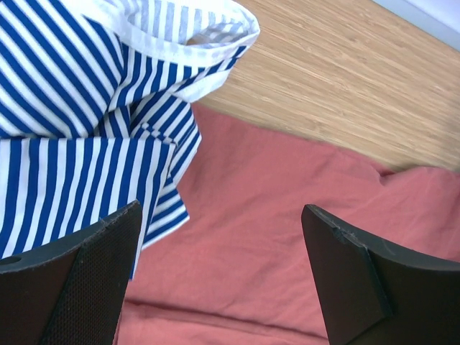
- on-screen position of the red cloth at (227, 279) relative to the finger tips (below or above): Below.
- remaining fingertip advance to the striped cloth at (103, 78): 7.2 centimetres.
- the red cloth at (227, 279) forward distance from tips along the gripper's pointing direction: 2.1 centimetres.
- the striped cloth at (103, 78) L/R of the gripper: Left.
